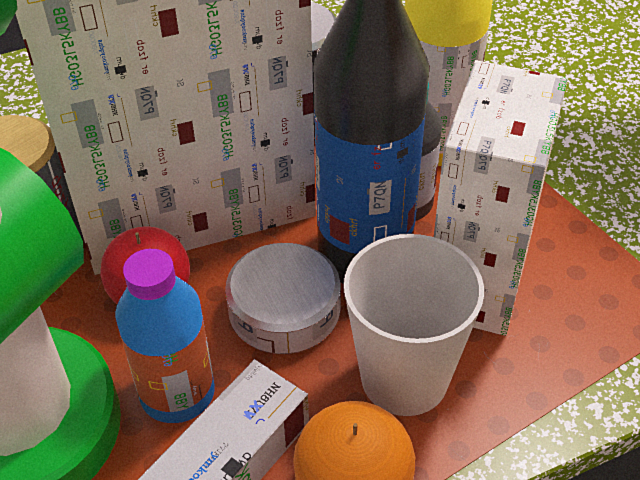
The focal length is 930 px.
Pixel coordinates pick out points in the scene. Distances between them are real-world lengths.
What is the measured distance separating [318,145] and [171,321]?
164 millimetres

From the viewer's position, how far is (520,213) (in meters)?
0.596

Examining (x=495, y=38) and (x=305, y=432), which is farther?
(x=495, y=38)

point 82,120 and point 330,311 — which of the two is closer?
point 82,120

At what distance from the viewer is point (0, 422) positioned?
565 mm

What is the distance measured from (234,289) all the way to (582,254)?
281 millimetres

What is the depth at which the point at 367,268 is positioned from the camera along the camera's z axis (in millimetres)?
619

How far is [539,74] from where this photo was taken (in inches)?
24.42

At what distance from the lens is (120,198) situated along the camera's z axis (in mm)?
687

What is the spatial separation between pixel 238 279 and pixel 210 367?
2.96 inches

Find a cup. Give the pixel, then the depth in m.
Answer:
[413,306], 0.658 m

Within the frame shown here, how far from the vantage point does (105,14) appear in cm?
57.4

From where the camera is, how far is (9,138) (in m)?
0.681

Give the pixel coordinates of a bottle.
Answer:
[164,339]

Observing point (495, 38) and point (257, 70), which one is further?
point (495, 38)

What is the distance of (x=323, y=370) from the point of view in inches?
26.50

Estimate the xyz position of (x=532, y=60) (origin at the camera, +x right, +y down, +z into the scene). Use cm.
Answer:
(20.9, -17.7, 91.5)

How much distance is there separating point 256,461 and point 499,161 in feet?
0.800

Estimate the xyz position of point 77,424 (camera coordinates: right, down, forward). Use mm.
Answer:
(-158, 120, 606)
